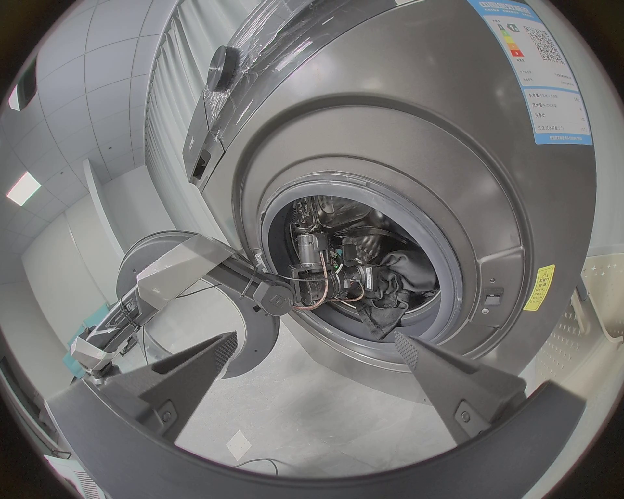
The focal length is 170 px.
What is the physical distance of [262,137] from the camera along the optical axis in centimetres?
16.9

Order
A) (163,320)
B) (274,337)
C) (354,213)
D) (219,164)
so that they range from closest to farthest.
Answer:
(219,164) < (274,337) < (354,213) < (163,320)

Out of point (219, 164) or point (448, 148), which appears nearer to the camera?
point (448, 148)

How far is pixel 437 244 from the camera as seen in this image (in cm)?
12.8

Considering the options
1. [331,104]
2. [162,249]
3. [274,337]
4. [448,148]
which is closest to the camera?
[448,148]

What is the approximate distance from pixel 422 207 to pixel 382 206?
0.03 meters

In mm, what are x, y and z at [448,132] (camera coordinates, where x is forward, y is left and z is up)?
(78, -91, 78)

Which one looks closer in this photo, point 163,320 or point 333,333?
point 333,333

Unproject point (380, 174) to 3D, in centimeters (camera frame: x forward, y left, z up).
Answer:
(13.0, -5.8, 6.4)

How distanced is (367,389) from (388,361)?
285 millimetres

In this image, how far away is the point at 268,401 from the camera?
522 mm

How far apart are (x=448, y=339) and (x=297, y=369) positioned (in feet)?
2.10

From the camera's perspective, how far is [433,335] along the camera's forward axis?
0.18 m

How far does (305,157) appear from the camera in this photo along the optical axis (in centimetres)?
16.2

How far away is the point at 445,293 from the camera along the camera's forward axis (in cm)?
14.5

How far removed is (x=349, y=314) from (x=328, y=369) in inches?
14.73

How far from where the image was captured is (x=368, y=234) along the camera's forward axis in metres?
0.49

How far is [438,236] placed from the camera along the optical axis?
0.406 ft

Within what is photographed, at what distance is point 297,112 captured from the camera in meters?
0.13

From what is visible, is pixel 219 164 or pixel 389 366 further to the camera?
pixel 389 366

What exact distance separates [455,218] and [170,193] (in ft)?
10.47

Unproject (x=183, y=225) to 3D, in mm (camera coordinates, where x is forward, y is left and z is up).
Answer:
(2430, 2187, 406)

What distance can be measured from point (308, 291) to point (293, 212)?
5.69 inches
